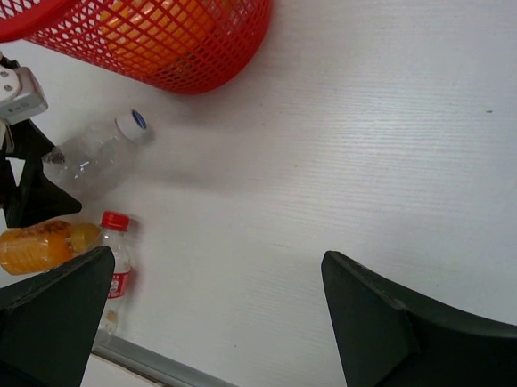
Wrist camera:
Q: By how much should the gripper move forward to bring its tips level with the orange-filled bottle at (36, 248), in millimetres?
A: Estimated 158 mm.
